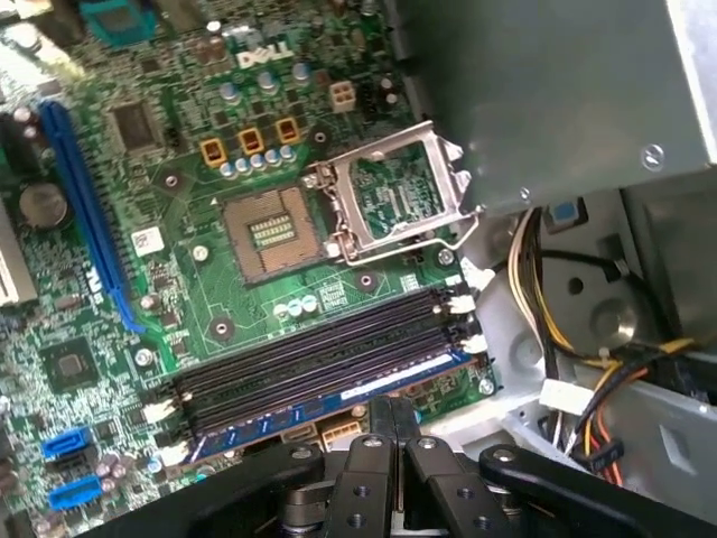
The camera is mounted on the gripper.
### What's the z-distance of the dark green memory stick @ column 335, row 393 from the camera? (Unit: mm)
213 millimetres

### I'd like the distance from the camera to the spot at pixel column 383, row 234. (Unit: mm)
225 millimetres

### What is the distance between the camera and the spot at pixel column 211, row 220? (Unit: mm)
216 millimetres

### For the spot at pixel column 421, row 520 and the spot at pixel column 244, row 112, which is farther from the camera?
The spot at pixel column 244, row 112

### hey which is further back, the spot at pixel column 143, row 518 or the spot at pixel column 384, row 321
The spot at pixel column 384, row 321

